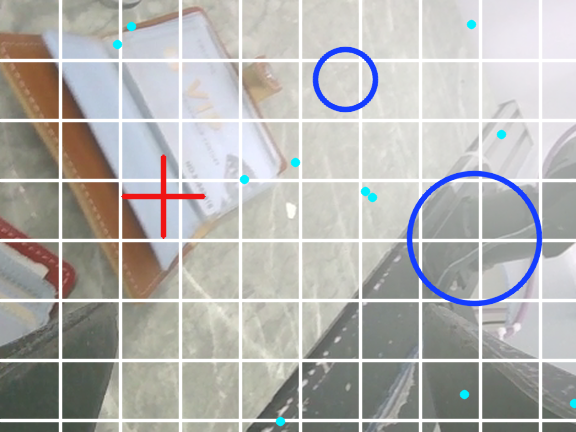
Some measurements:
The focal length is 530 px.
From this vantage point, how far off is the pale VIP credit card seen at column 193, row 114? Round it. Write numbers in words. twenty-six centimetres
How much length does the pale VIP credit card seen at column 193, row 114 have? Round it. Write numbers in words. nine centimetres
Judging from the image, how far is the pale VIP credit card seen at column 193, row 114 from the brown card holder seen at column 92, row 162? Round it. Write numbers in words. eight centimetres
